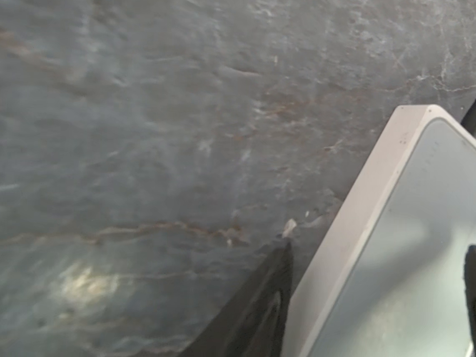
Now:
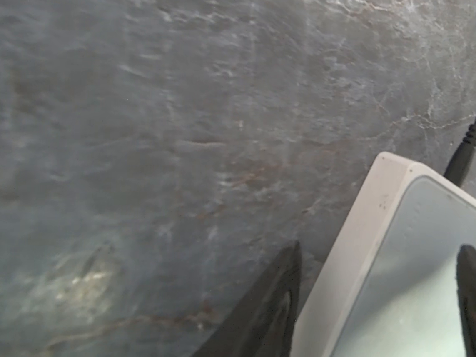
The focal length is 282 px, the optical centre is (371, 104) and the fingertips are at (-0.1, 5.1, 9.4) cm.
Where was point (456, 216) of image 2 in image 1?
[470, 163]
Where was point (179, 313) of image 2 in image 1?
[212, 225]
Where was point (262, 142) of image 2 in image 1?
[293, 78]
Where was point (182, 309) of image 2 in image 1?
[215, 222]
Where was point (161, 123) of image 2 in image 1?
[208, 48]
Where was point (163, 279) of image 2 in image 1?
[200, 191]
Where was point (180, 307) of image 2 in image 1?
[213, 220]
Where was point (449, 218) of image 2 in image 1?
[463, 163]
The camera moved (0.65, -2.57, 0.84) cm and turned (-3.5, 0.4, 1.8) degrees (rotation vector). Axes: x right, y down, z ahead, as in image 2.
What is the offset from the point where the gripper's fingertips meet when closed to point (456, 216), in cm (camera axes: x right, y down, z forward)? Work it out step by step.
Same point in image 1: (470, 163)
Lens distortion: small
Corrected for the turn = (470, 163) rotated by (3.5, -0.4, -1.8) degrees = (468, 142)
Parallax in y = 142 - 216 = -74 px
Pixels from centre = 142 - 104 = 38 px
Depth = (focal length · move down - pixels from centre · move ahead) / parallax = (282 · (-2.57) - 38 · 0.84) / (-74) = (-724.74 - 31.92) / (-74) = -756.66 / (-74) = 10.2 cm
Right of the camera ≈ 3.1 cm
Down from the camera ≈ 3.8 cm
Offset = (right, down, depth) - fingertips = (3.1, 3.8, 10.2) - (-0.1, 5.1, 9.4) = (3.2, -1.3, 0.8) cm
If I closed now, would that point be between the fingertips? maybe
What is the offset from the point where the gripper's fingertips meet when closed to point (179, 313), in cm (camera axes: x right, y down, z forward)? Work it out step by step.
Same point in image 1: (212, 225)
Lens distortion: small
Corrected for the turn = (212, 225) rotated by (3.5, -0.4, -1.8) degrees = (217, 210)
Parallax in y = 210 - 313 = -103 px
Pixels from centre = 210 - 104 = 106 px
Depth = (focal length · move down - pixels from centre · move ahead) / parallax = (282 · (-2.57) - 106 · 0.84) / (-103) = (-724.74 - 89.04) / (-103) = -813.78 / (-103) = 7.9 cm
Right of the camera ≈ -5.4 cm
Down from the camera ≈ 5.5 cm
Offset = (right, down, depth) - fingertips = (-5.4, 5.5, 7.9) - (-0.1, 5.1, 9.4) = (-5.3, 0.4, -1.5) cm
If I closed now, would that point be between the fingertips? no
